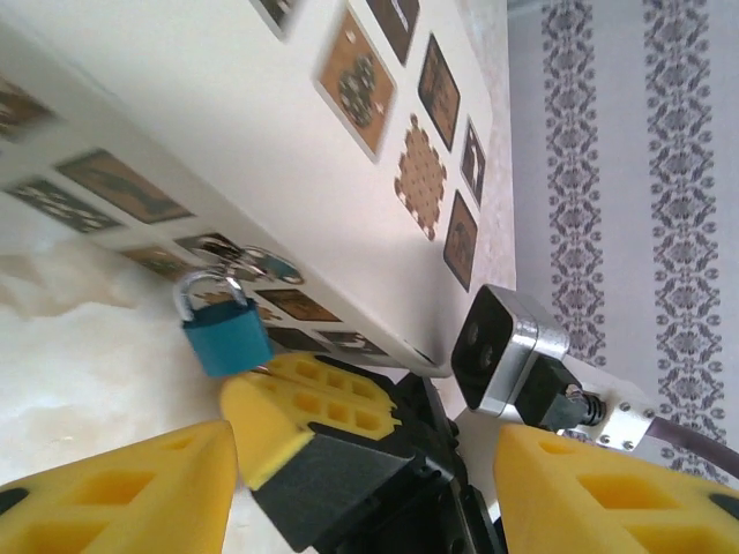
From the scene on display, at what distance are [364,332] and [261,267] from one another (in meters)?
0.051

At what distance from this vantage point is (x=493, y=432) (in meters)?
0.179

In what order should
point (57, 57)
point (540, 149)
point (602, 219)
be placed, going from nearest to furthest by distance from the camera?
point (57, 57), point (602, 219), point (540, 149)

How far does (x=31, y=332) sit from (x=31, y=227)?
0.033m

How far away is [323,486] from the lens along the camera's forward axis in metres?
0.158

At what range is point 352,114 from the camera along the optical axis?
14.5 centimetres

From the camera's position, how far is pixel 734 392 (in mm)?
562

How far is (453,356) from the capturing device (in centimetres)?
19.9

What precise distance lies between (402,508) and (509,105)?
2.039ft

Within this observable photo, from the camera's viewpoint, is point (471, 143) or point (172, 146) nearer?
point (172, 146)

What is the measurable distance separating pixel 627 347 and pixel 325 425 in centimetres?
60.7

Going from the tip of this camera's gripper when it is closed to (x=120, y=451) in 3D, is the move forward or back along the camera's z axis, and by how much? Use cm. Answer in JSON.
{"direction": "back", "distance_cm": 1.7}

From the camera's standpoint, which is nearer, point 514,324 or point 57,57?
point 57,57

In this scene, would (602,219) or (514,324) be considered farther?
(602,219)

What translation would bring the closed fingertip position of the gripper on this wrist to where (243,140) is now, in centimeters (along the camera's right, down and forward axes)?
(-2.8, -6.7, 1.2)

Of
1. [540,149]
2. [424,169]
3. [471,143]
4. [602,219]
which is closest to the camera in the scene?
[424,169]

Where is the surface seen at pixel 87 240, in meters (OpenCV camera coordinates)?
(-0.095, -0.014, 0.156)

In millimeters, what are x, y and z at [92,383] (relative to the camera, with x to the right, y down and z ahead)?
(-93, 36, 156)

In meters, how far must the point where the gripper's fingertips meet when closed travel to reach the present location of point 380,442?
0.070

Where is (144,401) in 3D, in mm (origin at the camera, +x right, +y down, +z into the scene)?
(-83, 46, 172)

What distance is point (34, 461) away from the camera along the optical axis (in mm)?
141

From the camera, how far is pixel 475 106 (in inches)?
9.72

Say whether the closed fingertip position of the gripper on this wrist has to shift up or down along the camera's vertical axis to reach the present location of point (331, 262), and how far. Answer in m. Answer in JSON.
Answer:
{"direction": "up", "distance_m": 0.040}

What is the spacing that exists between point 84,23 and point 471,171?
0.633ft

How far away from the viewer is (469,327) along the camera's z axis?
0.192 meters

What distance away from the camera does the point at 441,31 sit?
0.210 m

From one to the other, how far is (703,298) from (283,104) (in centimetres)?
65.9
